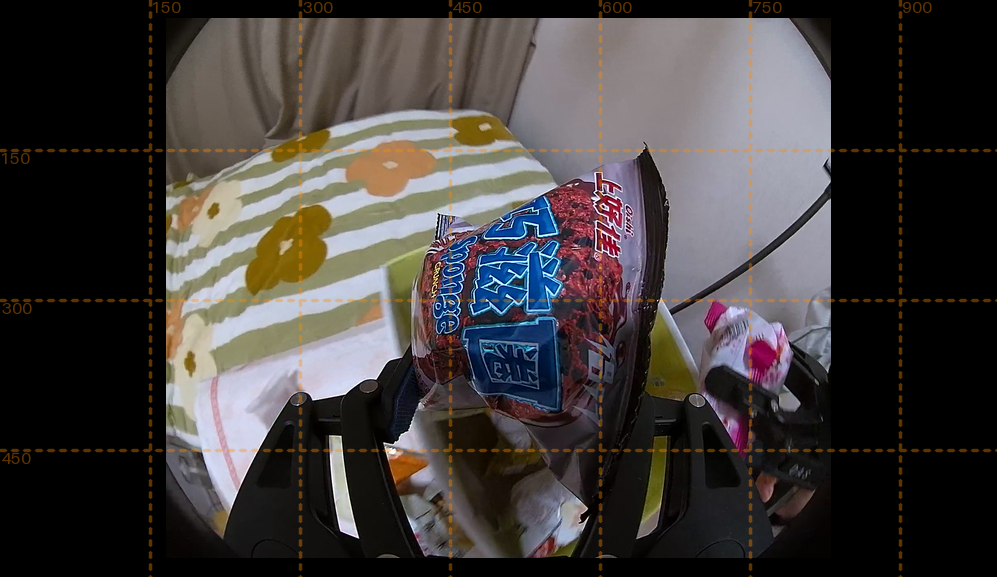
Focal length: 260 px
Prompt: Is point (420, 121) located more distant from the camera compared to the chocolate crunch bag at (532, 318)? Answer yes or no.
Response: yes

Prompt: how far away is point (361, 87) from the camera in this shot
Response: 0.785 m

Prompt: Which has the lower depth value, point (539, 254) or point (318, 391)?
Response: point (539, 254)

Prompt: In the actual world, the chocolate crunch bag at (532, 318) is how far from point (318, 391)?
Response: 0.310 m

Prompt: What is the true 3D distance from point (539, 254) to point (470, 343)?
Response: 0.031 m

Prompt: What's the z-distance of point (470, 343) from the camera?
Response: 0.068 m

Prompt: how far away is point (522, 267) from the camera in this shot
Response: 0.068 m

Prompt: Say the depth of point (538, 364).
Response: 0.061 m

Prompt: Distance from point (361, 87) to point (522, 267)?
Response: 1.252 m

